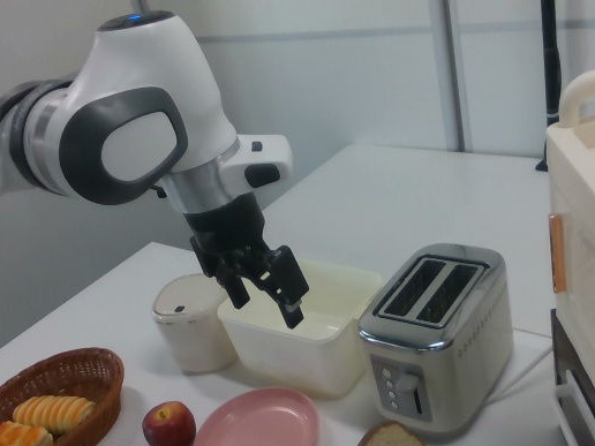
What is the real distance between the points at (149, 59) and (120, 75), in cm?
2.8
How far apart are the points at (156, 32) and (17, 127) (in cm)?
14.7
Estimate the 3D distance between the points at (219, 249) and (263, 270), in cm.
5.8
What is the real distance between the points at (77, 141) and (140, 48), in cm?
9.6
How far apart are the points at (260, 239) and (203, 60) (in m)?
0.19
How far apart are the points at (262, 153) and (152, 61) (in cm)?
13.3
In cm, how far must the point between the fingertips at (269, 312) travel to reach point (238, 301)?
4.5
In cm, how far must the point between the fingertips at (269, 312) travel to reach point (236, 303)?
4.5
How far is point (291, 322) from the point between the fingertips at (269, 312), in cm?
5.1
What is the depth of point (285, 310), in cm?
75.4
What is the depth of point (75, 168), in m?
0.56
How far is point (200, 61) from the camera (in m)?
0.62
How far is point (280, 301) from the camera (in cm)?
74.0
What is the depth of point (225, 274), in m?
0.78
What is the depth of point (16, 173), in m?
0.63
